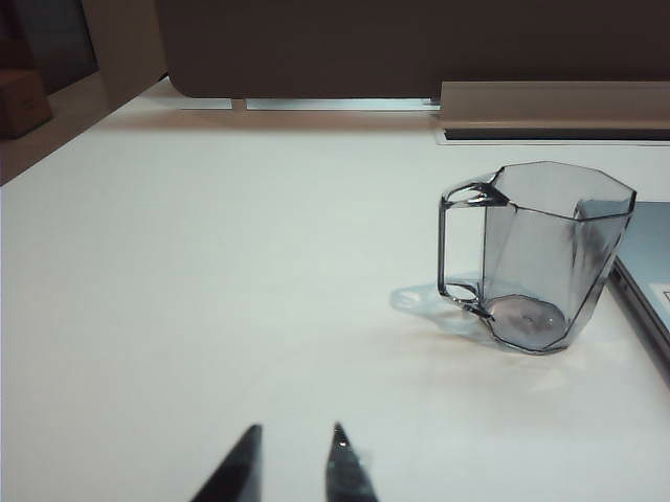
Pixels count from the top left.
Operator: Determine whether the surface at (x=425, y=392) is positioned farther from the camera than the surface at (x=295, y=119).
Robot: no
Operator: How far does the surface at (x=367, y=298) lie from the point of view of this shot?
Robot: Approximately 35.6 cm.
Operator: Compare the depth of the surface at (x=71, y=304) and the surface at (x=63, y=397); which is closer to the camera?
Robot: The surface at (x=63, y=397) is closest.
Operator: How far is the surface at (x=6, y=272) from me, looking through this camera?
Robot: It's 39.5 cm away.
Operator: What's the 3D distance the surface at (x=507, y=472) to the surface at (x=63, y=397)?
Robot: Somewhere around 25.3 cm.
Operator: In this picture, how far from the camera is the surface at (x=507, y=472)?
Robot: 23.7 cm.
